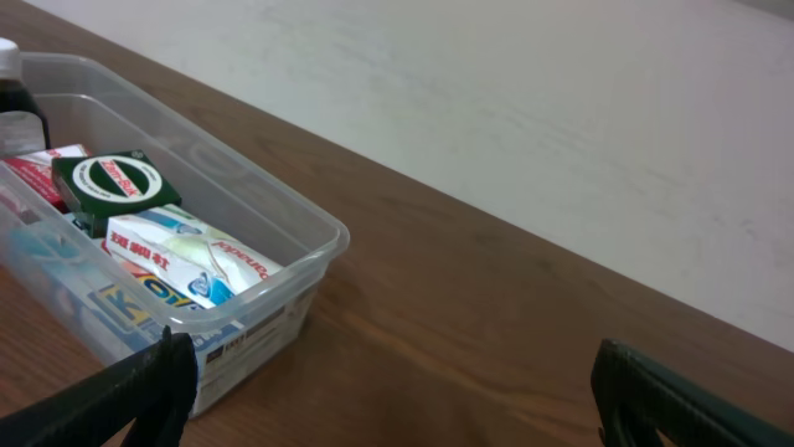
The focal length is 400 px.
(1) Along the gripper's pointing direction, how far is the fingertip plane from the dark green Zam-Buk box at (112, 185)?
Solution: I'd say 0.205 m.
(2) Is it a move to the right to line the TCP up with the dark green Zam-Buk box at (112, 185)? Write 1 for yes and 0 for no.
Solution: 0
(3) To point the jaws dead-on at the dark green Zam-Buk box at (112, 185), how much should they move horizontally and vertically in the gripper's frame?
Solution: It's 0.208 m to the left and 0.027 m down in the gripper's frame.
